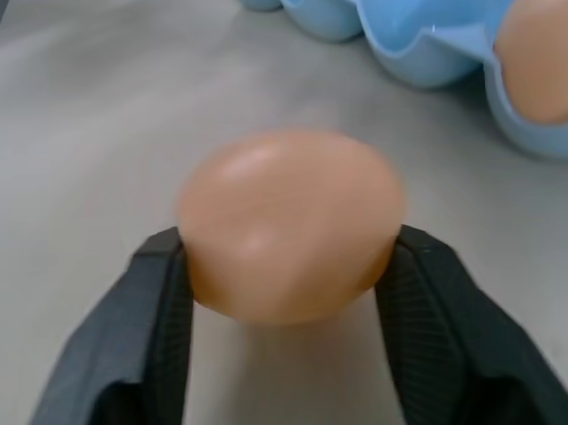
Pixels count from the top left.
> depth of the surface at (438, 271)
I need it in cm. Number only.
7.3
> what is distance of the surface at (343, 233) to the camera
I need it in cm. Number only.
7.9
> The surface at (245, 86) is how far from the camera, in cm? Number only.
17.7
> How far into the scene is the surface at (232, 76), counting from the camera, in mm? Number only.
182
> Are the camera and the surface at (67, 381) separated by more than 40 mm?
yes
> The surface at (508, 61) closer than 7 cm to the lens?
no
